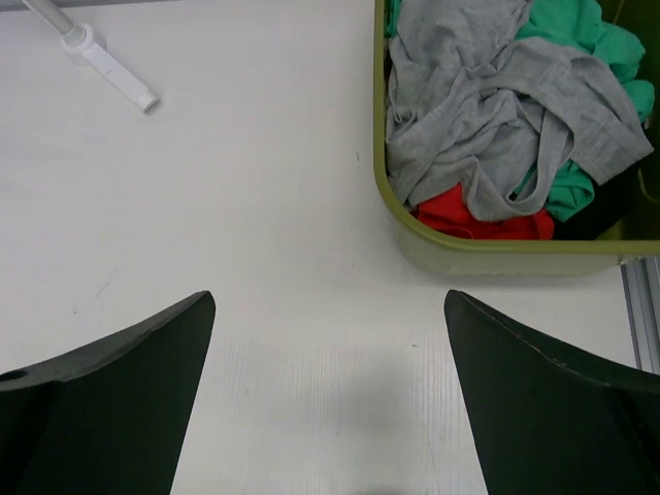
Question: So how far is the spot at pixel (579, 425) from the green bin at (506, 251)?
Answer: From the spot at pixel (579, 425) to the green bin at (506, 251) it is 23.3 centimeters.

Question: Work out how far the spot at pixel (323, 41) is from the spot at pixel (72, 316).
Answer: The spot at pixel (72, 316) lies at a distance from the spot at pixel (323, 41) of about 50.3 centimeters.

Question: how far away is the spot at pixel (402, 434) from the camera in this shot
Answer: The camera is separated from the spot at pixel (402, 434) by 41.3 centimeters.

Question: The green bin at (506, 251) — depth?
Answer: The green bin at (506, 251) is at a depth of 28.6 centimeters.

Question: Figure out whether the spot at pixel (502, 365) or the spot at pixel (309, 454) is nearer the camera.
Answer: The spot at pixel (309, 454) and the spot at pixel (502, 365) differ in depth, and the closer of them is the spot at pixel (502, 365).

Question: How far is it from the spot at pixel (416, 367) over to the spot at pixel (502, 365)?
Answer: As the crow flies, the spot at pixel (416, 367) to the spot at pixel (502, 365) is 34.8 centimeters.

